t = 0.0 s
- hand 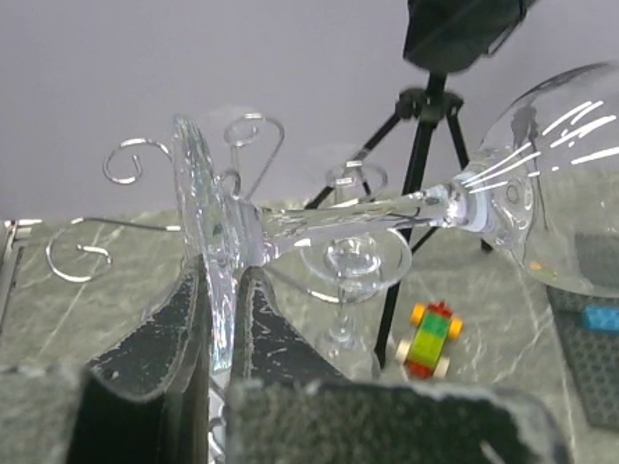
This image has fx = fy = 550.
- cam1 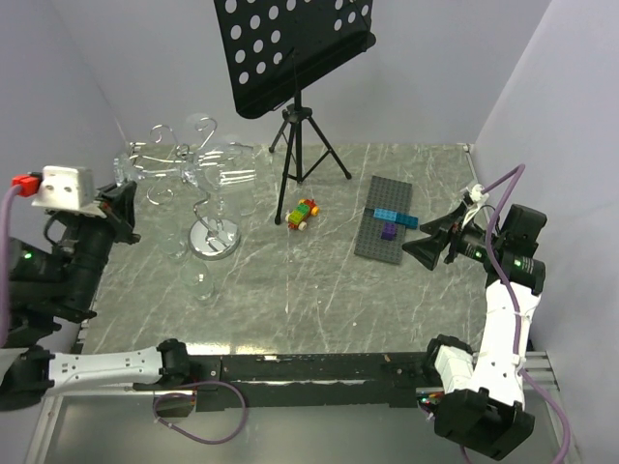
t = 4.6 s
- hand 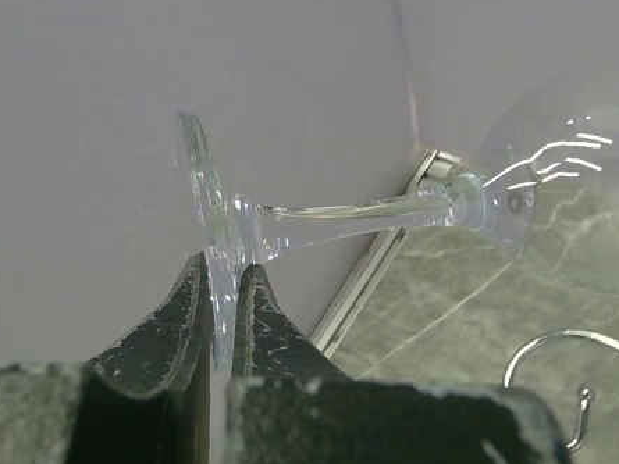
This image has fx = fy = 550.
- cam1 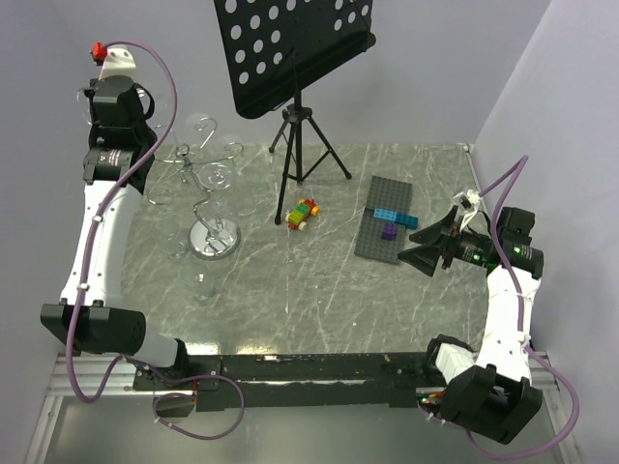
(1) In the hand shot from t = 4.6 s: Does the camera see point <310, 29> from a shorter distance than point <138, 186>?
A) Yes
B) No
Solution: B)
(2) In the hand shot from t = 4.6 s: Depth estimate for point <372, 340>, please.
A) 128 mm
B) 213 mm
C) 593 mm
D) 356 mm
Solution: C)
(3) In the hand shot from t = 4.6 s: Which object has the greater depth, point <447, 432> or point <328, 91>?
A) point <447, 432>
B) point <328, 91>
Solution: B)
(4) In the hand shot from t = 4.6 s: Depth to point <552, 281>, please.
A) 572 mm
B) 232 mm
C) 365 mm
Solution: A)
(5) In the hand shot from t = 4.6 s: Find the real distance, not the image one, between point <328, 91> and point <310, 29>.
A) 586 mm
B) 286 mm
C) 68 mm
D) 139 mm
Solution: C)
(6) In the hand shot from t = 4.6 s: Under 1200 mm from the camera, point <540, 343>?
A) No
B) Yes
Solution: B)
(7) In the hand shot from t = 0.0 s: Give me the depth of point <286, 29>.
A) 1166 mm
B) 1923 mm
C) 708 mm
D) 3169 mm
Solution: C)
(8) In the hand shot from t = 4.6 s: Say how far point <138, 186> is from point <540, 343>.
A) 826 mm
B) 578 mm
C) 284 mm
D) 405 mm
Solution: D)
